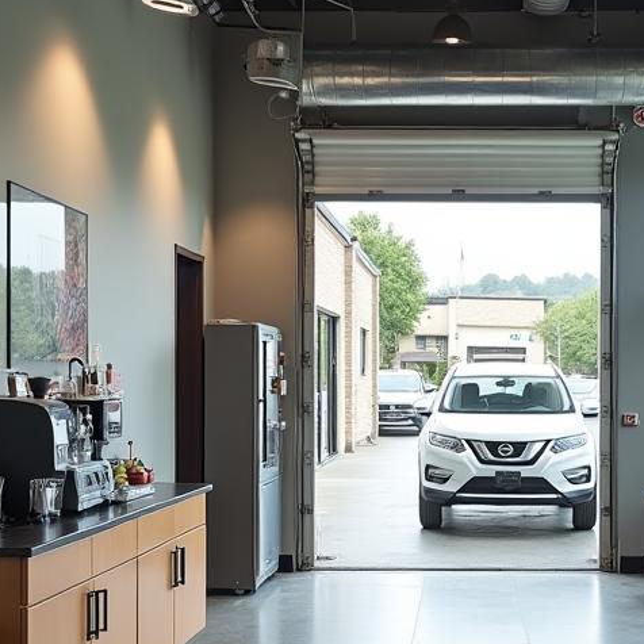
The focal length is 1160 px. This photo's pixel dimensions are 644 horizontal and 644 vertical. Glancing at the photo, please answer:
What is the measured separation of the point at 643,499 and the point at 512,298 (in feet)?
101

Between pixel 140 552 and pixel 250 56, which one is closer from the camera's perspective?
pixel 140 552

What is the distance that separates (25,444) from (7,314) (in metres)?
0.73

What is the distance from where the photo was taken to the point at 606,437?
8489 millimetres

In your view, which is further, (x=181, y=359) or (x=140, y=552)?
(x=181, y=359)

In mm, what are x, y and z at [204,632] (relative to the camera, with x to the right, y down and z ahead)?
(-655, 1747, 6541)

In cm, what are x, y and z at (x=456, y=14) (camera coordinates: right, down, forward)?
(84, -191, 730)

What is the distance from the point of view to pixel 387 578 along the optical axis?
805 cm

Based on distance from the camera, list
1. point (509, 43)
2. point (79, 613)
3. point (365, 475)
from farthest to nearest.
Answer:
1. point (365, 475)
2. point (509, 43)
3. point (79, 613)

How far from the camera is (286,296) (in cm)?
874

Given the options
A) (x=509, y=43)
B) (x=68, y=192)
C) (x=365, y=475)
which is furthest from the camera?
(x=365, y=475)

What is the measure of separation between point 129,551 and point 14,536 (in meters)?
0.80

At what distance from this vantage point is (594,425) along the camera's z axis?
1360 centimetres

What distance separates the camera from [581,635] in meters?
6.21

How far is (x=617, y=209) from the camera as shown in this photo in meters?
8.51

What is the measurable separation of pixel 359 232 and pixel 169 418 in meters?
34.5

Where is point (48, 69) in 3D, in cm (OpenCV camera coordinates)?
(-121, -112, 544)

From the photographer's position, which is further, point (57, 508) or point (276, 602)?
point (276, 602)

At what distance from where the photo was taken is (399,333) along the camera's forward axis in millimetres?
35214

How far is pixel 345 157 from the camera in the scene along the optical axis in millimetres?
8748

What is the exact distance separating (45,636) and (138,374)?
3009mm

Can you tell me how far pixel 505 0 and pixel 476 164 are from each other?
3.87 ft

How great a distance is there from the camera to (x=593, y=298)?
38.4 m
